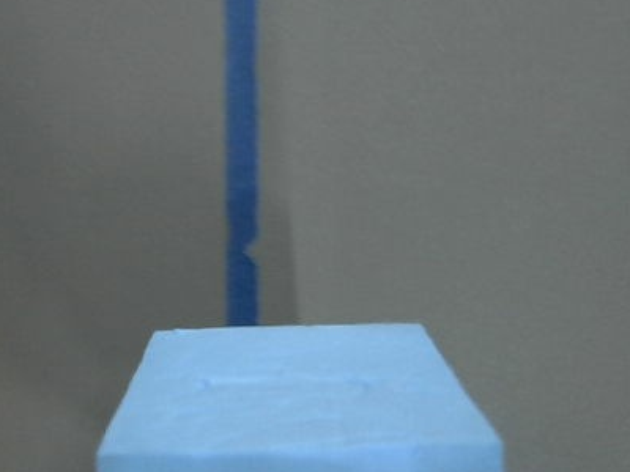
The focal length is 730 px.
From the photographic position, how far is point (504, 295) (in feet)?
0.78

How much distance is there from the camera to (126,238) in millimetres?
219

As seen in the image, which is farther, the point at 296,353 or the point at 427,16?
the point at 427,16

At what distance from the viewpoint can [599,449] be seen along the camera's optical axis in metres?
0.25

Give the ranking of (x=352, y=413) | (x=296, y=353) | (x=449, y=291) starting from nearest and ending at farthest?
(x=352, y=413), (x=296, y=353), (x=449, y=291)

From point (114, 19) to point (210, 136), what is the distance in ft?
0.15

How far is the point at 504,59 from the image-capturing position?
23.3cm

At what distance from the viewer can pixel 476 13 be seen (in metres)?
0.23

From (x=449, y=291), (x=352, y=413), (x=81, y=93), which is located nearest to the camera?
(x=352, y=413)

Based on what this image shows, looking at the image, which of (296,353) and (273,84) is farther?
(273,84)

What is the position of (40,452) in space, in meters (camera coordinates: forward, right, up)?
(0.221, -0.084, -0.066)

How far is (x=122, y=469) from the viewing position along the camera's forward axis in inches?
4.18

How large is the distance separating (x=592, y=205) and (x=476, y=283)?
0.147 ft

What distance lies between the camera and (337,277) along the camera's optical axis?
230 mm

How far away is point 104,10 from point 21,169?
54 mm

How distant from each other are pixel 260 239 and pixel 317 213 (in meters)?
0.02

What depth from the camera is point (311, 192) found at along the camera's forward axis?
0.745 ft

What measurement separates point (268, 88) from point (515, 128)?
0.259 ft

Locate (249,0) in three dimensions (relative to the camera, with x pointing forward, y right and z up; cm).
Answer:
(21.9, -2.0, 7.2)

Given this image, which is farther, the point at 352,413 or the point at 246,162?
the point at 246,162

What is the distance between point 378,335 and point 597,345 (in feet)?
0.40

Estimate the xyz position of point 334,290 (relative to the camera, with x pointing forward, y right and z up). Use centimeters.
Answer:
(23.1, 0.6, -1.7)

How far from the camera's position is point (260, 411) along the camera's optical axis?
0.392 ft
